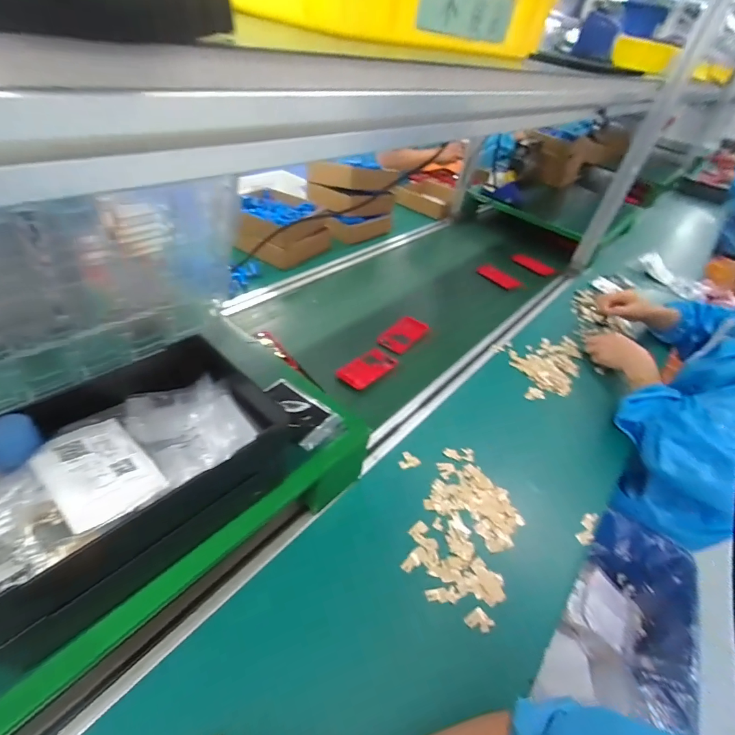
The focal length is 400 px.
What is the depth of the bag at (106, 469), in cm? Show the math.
Edge pixels: (54, 505), (142, 448)
Physical span ≈ 8.6 cm
Span in pixels = sqrt((142 - 54)^2 + (505 - 448)^2) = 105 px
Distance = focal length * physical span / span in pixels = 400 * 8.6 / 105 = 32.8 cm
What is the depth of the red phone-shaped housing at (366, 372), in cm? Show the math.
Edge pixels: (344, 384), (390, 355)
Physical span ≈ 10.5 cm
Span in pixels = sqrt((390 - 344)^2 + (384 - 355)^2) = 54 px
Distance = focal length * physical span / span in pixels = 400 * 10.5 / 54 = 77.8 cm
